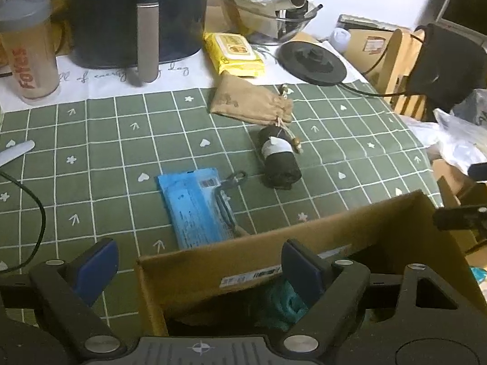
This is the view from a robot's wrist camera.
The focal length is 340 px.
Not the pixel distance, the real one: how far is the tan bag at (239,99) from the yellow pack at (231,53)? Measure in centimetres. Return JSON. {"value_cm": 11.9}
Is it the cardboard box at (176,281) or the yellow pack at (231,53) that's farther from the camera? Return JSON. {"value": "yellow pack"}
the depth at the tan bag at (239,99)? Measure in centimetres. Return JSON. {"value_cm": 52.3}
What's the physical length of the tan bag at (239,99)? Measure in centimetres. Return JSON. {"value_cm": 12.8}
